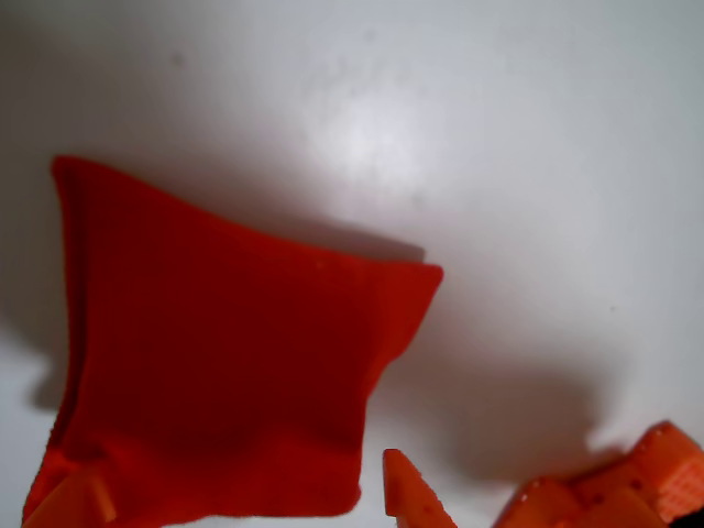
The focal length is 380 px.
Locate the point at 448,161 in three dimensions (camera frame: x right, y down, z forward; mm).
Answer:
(29, -32, 114)

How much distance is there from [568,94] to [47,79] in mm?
133

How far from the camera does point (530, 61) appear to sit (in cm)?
10.5

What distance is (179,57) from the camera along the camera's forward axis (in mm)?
85

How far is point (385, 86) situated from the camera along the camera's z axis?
99 mm

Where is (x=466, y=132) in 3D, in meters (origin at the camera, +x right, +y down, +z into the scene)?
(0.034, -0.040, 0.112)

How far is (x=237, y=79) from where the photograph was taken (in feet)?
0.295

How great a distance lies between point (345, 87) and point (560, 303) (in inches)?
4.43

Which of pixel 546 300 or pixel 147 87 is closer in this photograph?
pixel 147 87

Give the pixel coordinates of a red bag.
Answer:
(221, 375)

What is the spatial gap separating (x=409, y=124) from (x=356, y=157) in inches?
0.68

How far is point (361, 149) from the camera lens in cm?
10.6

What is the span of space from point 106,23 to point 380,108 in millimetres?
63

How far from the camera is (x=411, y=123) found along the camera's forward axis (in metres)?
0.106

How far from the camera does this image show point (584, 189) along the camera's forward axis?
129mm

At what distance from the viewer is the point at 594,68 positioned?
0.365 feet
